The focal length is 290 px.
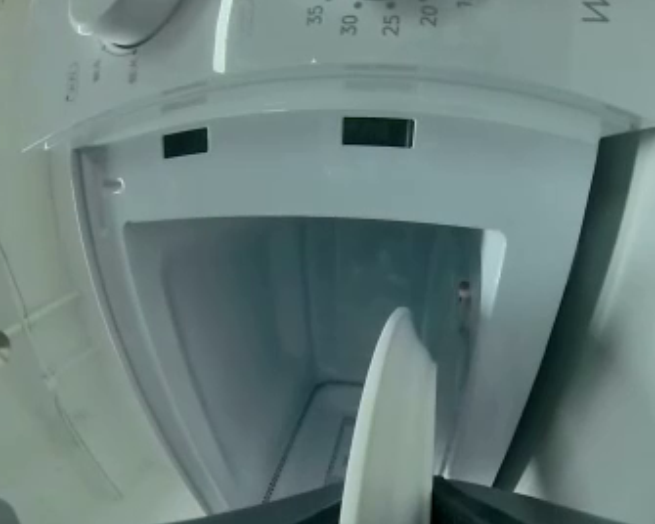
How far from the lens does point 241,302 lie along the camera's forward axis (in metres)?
0.272

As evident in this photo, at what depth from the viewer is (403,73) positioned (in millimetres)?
75

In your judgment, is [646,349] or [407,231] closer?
[646,349]

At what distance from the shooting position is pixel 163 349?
0.170 metres

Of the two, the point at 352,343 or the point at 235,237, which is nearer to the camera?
the point at 235,237

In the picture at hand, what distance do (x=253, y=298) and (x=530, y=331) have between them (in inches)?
9.77

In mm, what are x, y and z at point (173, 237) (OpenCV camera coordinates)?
(-92, -17, 180)

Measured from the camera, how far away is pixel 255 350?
0.980 ft

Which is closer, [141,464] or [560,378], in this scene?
[560,378]

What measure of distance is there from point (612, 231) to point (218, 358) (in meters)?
0.263

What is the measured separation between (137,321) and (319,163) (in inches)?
5.21

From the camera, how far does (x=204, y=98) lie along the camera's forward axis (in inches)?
4.16

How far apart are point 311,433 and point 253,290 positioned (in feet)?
0.677

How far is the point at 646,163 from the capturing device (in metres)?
0.071

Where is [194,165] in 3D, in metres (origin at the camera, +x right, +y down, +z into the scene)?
(-0.057, -0.042, 0.129)

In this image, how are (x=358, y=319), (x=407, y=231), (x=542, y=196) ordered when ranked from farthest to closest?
(x=358, y=319), (x=407, y=231), (x=542, y=196)

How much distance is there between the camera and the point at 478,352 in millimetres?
116

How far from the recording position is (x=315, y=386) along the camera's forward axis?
430mm

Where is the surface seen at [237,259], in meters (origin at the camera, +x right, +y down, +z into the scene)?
(-0.076, -0.004, 0.262)

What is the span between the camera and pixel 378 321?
1.330ft

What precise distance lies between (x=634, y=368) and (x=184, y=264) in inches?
9.32

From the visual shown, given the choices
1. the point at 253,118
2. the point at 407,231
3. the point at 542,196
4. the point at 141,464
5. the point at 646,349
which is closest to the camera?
the point at 646,349

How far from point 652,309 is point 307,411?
399mm
